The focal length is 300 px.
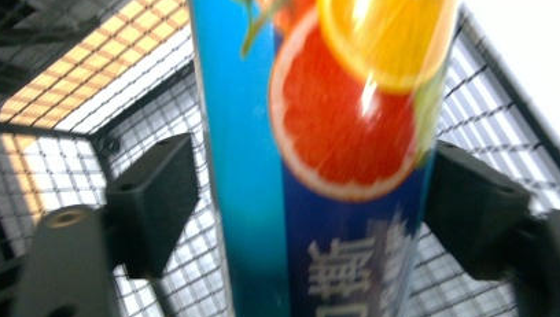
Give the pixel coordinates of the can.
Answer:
[320, 168]

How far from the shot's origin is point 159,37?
197 millimetres

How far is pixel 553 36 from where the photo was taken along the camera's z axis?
15.4 centimetres

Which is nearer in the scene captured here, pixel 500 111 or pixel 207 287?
pixel 500 111

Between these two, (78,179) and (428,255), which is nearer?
(428,255)

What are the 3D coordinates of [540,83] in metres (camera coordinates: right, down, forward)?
(0.137, -0.040, 0.155)

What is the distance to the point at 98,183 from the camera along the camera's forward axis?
0.21 metres

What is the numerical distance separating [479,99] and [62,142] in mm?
271

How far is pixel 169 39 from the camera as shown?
0.662ft

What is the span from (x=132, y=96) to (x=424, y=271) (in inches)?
8.51

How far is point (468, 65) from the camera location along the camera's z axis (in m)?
0.16

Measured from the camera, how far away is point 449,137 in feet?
0.54

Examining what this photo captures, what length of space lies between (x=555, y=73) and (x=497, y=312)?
0.425 feet

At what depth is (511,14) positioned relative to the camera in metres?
0.16

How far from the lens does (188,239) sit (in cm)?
19.2

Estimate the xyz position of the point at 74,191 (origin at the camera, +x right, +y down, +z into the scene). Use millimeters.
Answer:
(-145, 23, 211)

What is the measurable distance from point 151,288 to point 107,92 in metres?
0.14
